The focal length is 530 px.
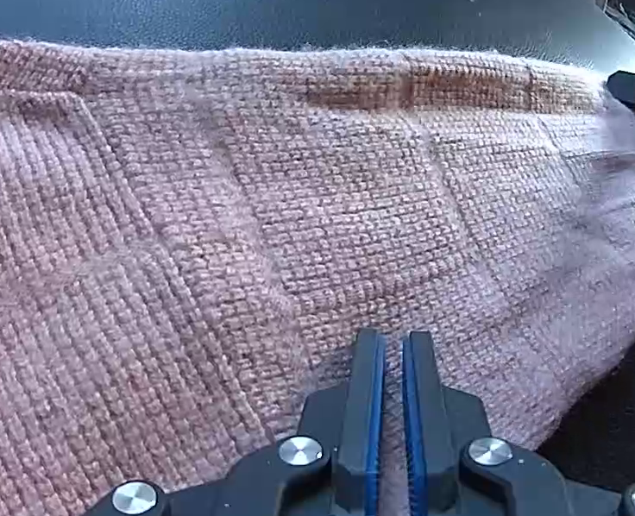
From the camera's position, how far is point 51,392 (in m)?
0.09

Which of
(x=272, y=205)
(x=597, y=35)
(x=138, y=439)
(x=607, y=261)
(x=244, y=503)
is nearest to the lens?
(x=244, y=503)

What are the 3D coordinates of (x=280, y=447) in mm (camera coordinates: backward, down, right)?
(-84, 32, -7)

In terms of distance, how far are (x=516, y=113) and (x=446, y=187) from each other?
0.06 metres

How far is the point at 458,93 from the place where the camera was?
0.574 feet

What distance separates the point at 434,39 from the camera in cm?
21.9

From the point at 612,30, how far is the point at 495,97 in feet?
0.85

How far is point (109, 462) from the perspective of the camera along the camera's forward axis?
0.09 m

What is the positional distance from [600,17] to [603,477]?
37.4 cm

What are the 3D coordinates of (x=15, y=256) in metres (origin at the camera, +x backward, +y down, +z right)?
(-0.098, 0.001, -0.064)

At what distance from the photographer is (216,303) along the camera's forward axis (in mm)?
110

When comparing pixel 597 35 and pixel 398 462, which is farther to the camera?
pixel 597 35

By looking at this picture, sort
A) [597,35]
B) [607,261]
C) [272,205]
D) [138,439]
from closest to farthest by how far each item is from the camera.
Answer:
[138,439] → [272,205] → [607,261] → [597,35]

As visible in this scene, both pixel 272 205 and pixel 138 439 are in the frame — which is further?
pixel 272 205

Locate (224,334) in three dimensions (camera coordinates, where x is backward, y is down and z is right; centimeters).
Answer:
(-10.7, 1.6, -1.9)

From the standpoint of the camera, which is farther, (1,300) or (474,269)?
(474,269)

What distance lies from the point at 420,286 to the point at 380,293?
12mm

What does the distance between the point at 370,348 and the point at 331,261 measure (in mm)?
25

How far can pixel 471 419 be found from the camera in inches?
3.60

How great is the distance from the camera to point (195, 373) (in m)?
0.10

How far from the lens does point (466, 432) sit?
0.288ft

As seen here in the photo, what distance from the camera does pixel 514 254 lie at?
149mm

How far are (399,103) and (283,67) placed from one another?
40 mm
